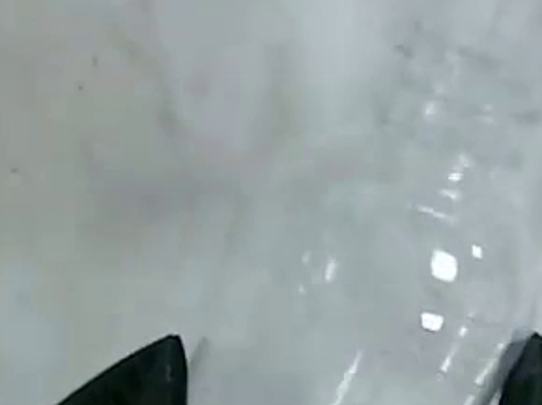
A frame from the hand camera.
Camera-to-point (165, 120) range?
roughly 0.17 m
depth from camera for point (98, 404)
roughly 0.12 m
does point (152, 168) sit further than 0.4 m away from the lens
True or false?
false
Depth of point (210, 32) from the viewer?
roughly 0.17 m
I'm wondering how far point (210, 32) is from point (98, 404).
roughly 0.08 m
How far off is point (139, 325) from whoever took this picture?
roughly 0.17 m
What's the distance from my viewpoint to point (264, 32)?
roughly 0.17 m
